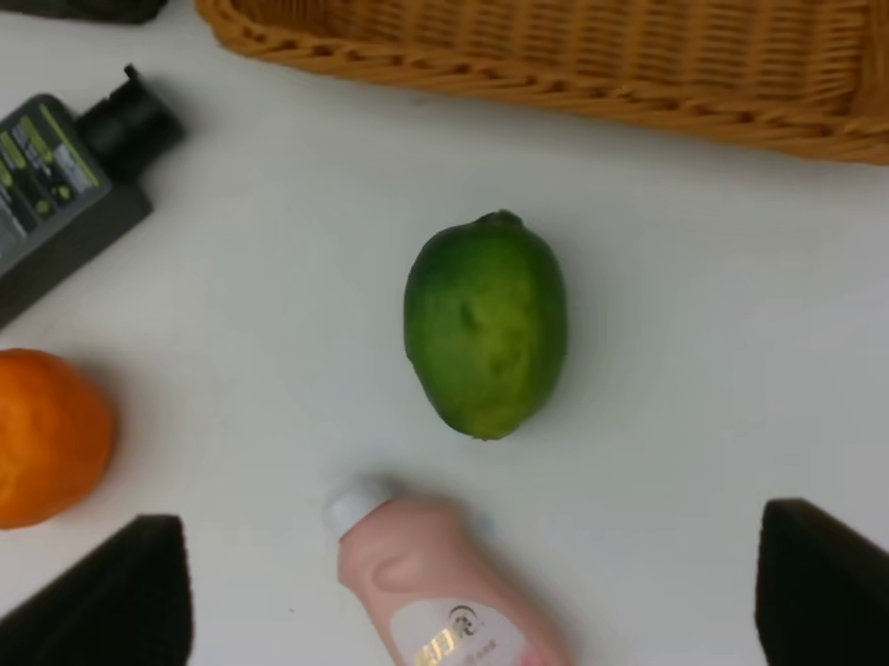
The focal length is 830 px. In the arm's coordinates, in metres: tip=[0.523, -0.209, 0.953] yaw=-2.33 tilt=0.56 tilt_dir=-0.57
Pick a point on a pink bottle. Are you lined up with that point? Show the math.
Pink bottle: pixel (439, 607)
Spot straight below the gripper: (519, 501)
Gap right in the picture ≈ -0.029 m
Gap up in the picture ≈ -0.036 m
Picture right, in the arm's axes = (cos(yaw), sin(yaw)) = (cos(-2.33), sin(-2.33)) = (-0.688, -0.725)
Picture up, in the arm's axes = (-sin(yaw), cos(yaw)) = (0.725, -0.688)
Move = gap right × picture right + gap up × picture up = -0.029 × (-0.688, -0.725) + (-0.036) × (0.725, -0.688) = (-0.006, 0.046) m
Target = tip + move = (0.523, -0.209) + (-0.006, 0.046) = (0.517, -0.163) m
Length of the move = √((-0.006)² + 0.046²) = 0.046 m
Lined up (within 0.02 m)? 0.046 ≥ 0.02, so no
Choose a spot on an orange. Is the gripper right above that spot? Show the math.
Orange: pixel (57, 419)
Spot straight below the gripper: (519, 501)
Gap right in the picture ≈ -0.177 m
Gap up in the picture ≈ 0.034 m
Picture right, in the arm's axes = (cos(yaw), sin(yaw)) = (cos(-2.33), sin(-2.33)) = (-0.688, -0.725)
Picture up, in the arm's axes = (-sin(yaw), cos(yaw)) = (0.725, -0.688)
Move = gap right × picture right + gap up × picture up = -0.177 × (-0.688, -0.725) + 0.034 × (0.725, -0.688) = (0.146, 0.105) m
Target = tip + move = (0.523, -0.209) + (0.146, 0.105) = (0.669, -0.104) m
Length of the move = √(0.146² + 0.105²) = 0.180 m
Lined up (within 0.02 m)? 0.180 ≥ 0.02, so no
